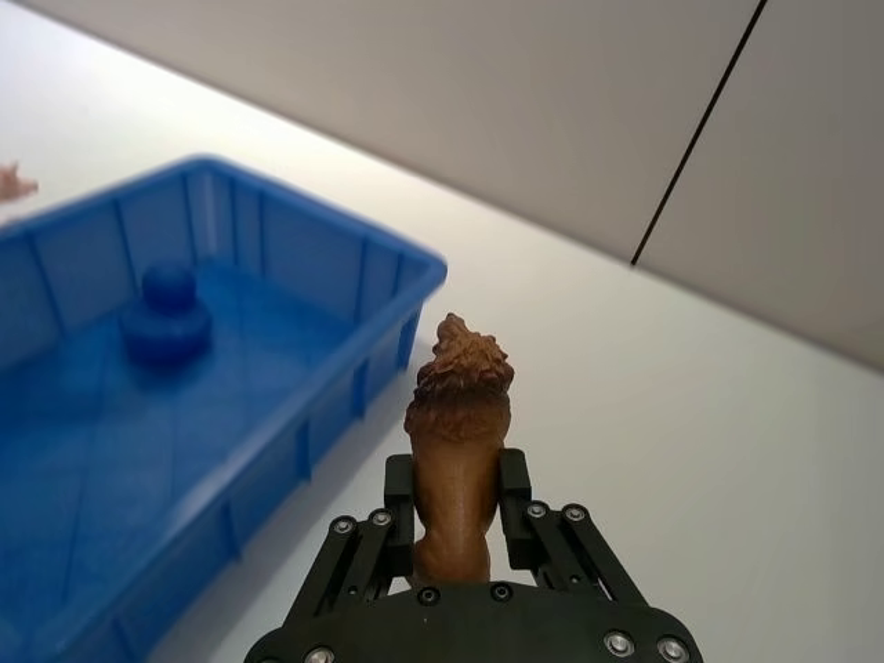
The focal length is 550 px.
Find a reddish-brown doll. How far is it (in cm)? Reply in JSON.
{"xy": [459, 402], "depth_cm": 16.1}
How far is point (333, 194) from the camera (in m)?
0.48
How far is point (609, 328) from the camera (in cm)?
40.7
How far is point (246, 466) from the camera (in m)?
0.18
